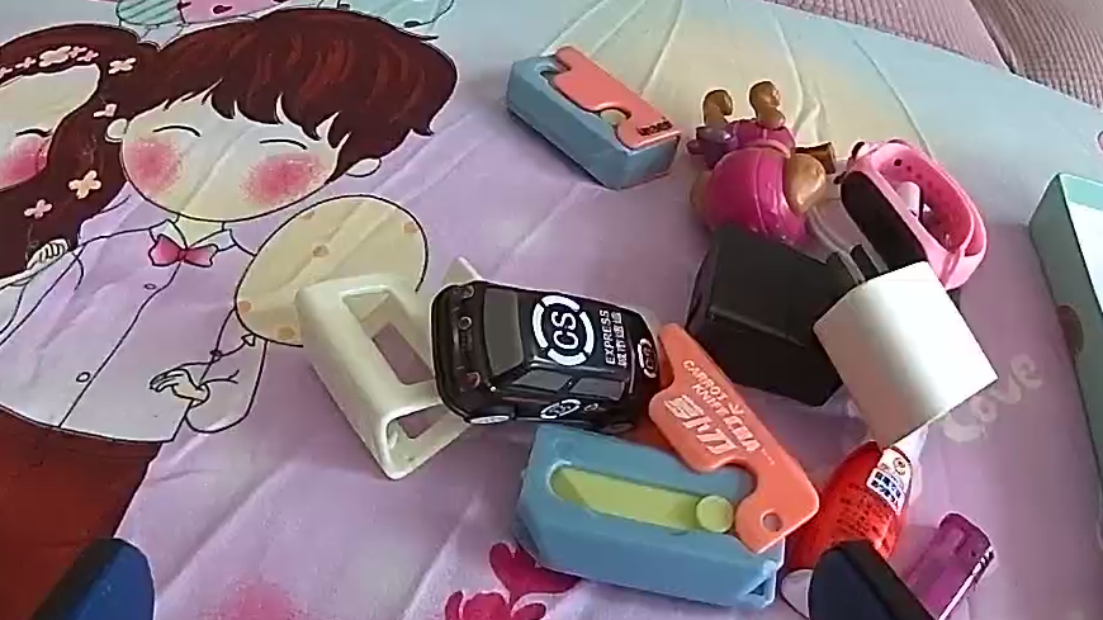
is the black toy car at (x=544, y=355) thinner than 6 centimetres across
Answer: Yes.
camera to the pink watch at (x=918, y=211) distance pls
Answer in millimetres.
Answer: 243 millimetres.
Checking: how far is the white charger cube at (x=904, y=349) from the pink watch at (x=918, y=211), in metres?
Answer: 0.088 metres.
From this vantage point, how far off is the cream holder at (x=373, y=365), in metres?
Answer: 0.196 metres.
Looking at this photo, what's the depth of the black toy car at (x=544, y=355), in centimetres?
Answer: 17.9 centimetres.
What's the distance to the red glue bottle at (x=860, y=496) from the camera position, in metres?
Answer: 0.188 metres.
